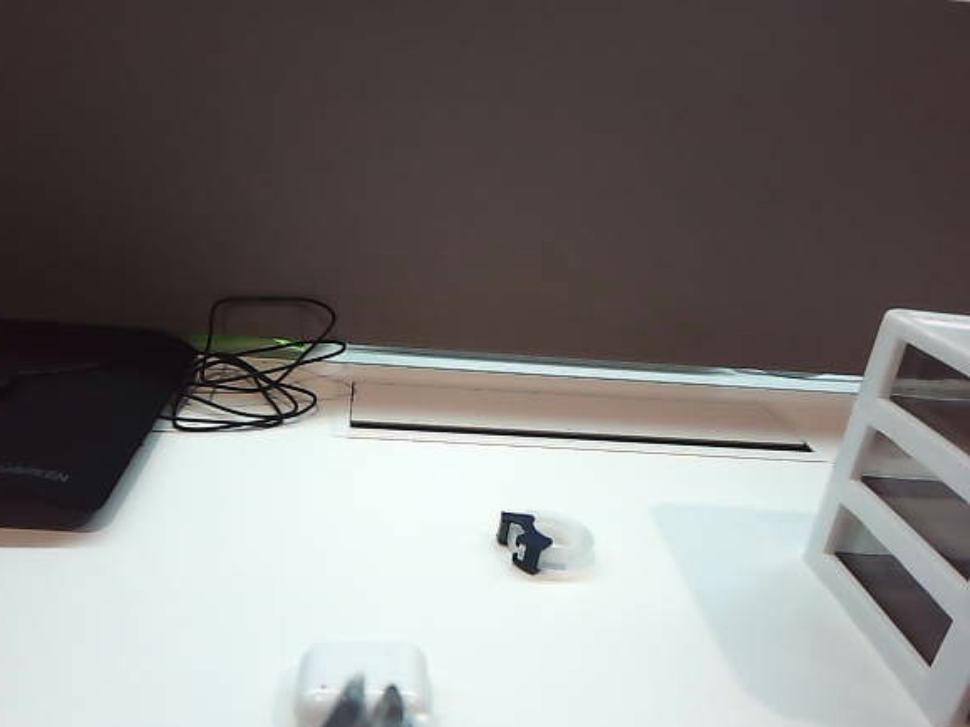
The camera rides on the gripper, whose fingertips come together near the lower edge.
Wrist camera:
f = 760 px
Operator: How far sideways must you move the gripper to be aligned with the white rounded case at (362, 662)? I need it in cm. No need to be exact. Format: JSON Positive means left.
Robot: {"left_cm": 3}
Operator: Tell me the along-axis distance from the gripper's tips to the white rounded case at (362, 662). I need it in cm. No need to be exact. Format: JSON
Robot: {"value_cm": 16}
